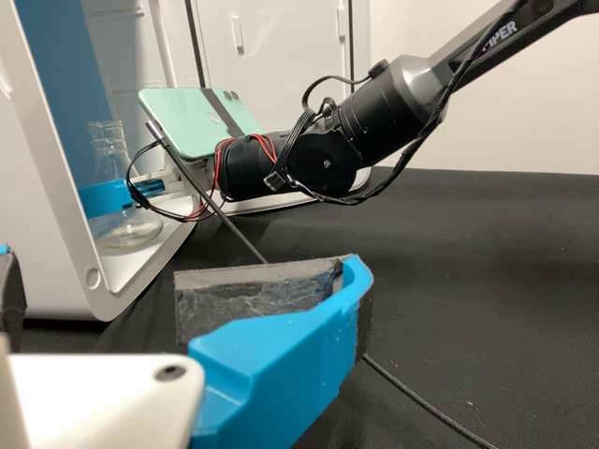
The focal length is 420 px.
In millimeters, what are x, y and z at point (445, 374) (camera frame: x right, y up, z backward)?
(112, -113, -320)

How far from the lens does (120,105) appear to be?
537mm

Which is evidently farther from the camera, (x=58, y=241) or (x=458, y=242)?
(x=458, y=242)

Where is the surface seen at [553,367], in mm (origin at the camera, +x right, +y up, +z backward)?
(192, -106, -319)

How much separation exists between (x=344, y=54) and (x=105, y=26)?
0.304 m

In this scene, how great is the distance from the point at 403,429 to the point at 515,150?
0.534 meters

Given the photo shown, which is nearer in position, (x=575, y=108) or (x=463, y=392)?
(x=463, y=392)

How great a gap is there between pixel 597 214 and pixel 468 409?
0.374 meters

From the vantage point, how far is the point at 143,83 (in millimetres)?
524

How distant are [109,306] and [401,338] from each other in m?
0.267

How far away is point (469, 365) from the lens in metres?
0.326

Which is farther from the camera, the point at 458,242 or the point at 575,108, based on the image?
the point at 575,108

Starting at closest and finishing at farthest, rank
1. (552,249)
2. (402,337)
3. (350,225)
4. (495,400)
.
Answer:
1. (495,400)
2. (402,337)
3. (552,249)
4. (350,225)

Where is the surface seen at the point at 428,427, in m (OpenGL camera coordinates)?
(0.087, -0.134, -0.281)

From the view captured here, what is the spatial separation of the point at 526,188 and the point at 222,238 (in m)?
0.444

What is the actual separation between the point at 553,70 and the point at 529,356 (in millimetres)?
466

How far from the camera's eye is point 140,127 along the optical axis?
0.548 m

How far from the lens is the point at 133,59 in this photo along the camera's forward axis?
0.513 m

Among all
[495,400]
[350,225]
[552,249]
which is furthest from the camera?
[350,225]

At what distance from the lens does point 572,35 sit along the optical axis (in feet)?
1.909

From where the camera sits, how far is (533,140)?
2.129 feet

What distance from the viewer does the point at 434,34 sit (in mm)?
654

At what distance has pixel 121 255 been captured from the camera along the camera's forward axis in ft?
1.568
